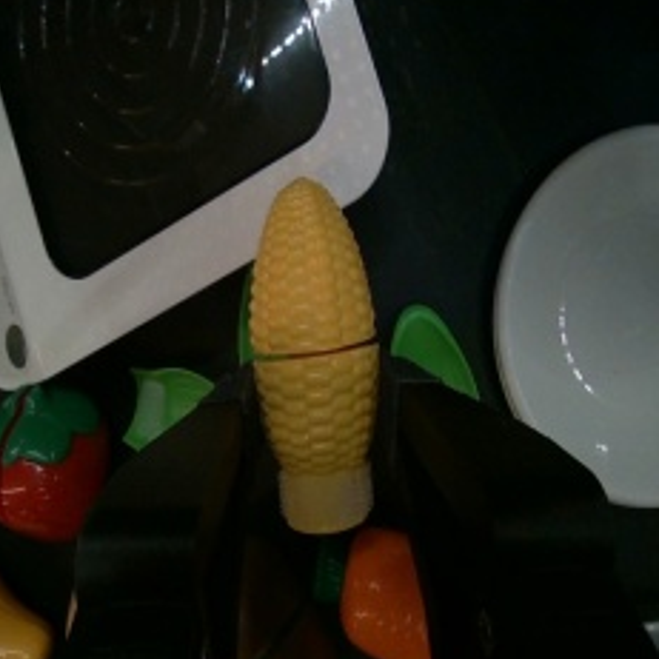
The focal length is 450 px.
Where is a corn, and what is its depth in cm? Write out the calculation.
Position in the image: (312, 320)
Edge pixels: (254, 362), (379, 350)
Size in pixels = √((379 − 254)² + (362 − 350)²) = 126 px
Physical size ≈ 3.5 cm
Distance from the camera = focal length × physical size / size in pixels = 450 × 3.5 / 126 = 12.5 cm
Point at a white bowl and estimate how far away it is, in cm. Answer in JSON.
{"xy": [577, 315], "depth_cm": 17.4}
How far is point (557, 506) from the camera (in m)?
0.072
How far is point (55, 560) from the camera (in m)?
0.207
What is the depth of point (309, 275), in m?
0.119
